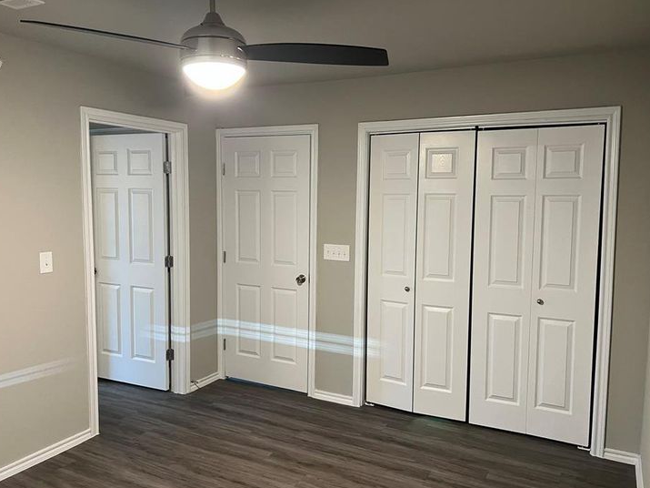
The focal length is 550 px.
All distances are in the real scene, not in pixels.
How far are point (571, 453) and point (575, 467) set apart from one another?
175 mm

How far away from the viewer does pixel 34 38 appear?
9.70 feet

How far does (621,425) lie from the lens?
10.6 ft

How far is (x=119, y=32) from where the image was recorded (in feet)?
9.37

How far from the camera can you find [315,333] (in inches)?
164

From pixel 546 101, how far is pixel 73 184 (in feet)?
9.48

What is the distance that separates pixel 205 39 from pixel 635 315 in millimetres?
2752

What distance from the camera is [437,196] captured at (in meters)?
3.68

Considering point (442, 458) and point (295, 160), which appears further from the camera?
point (295, 160)

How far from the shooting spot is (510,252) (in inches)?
138

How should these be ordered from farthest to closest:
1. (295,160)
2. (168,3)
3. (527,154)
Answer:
(295,160) → (527,154) → (168,3)

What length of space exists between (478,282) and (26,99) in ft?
9.54

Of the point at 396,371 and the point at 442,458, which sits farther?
the point at 396,371

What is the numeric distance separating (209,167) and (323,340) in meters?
1.62

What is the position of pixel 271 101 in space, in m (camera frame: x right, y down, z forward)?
(-0.41, -1.09, 4.18)

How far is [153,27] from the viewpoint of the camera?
275cm

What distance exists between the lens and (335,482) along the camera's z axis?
9.87 ft

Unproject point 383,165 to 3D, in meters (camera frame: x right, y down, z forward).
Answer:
(0.41, -0.55, 3.85)

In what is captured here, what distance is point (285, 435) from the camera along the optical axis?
3.57m

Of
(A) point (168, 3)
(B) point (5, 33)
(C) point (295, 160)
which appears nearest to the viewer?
(A) point (168, 3)

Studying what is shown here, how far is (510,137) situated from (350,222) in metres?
1.23

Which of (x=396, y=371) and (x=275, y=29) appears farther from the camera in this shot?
(x=396, y=371)

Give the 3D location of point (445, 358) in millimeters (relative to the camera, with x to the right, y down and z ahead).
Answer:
(829, 783, 3762)
